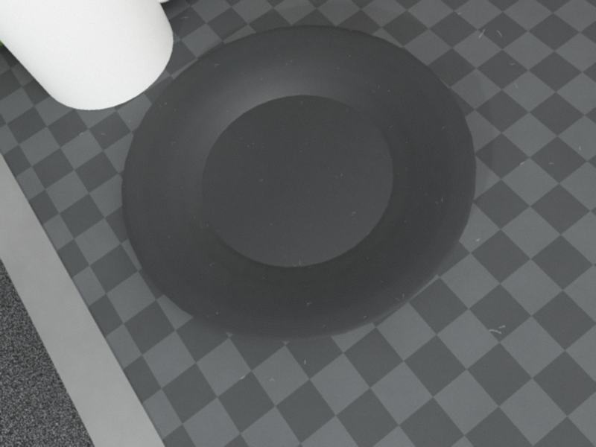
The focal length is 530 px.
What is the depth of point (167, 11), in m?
0.35
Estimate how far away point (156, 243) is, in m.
0.27
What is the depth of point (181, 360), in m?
0.26
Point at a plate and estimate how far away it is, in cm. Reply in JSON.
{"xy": [299, 183], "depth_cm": 28.3}
